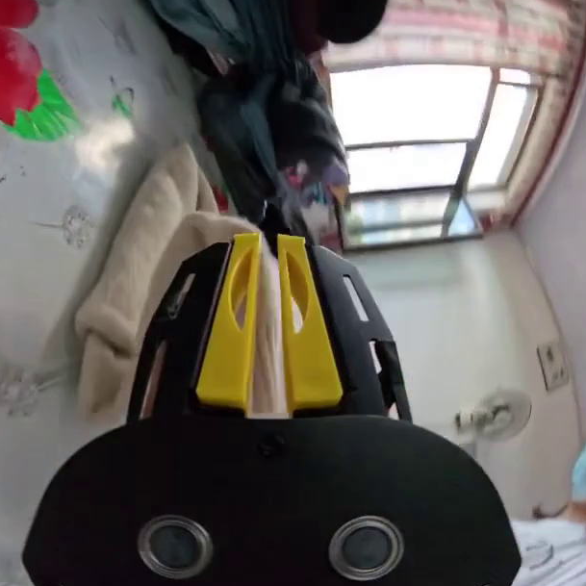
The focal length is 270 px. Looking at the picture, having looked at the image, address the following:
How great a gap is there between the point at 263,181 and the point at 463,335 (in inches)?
87.53

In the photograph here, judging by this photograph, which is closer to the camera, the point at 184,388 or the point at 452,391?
the point at 184,388

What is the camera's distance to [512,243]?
230.1 centimetres

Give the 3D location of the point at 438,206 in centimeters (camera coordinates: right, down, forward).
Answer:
(153.3, -83.8, 249.4)

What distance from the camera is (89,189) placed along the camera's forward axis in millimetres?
183

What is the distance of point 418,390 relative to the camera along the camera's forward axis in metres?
1.990

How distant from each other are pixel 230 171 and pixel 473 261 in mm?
2620

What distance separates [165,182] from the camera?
0.249 metres

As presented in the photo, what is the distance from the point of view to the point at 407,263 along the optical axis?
247.0cm

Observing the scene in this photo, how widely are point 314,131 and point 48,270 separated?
456mm

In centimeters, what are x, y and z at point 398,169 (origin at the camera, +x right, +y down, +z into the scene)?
(102.0, -111.7, 225.7)

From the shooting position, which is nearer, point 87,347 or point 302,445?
point 302,445

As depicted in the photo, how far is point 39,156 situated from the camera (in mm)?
124

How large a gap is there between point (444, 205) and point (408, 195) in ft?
1.417

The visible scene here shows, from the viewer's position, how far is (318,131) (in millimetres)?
437

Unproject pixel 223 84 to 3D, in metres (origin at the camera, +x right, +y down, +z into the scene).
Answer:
(-0.135, -0.403, 0.412)

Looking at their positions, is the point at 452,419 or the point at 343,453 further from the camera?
the point at 452,419

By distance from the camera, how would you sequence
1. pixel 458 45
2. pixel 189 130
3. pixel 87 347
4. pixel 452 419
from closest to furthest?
pixel 87 347 < pixel 189 130 < pixel 458 45 < pixel 452 419

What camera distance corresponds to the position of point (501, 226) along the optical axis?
94.60 inches

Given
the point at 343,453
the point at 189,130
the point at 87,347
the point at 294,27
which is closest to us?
the point at 343,453

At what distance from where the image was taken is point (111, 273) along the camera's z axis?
19.5 centimetres

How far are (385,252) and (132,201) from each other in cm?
257.5

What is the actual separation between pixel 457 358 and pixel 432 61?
7.357 feet
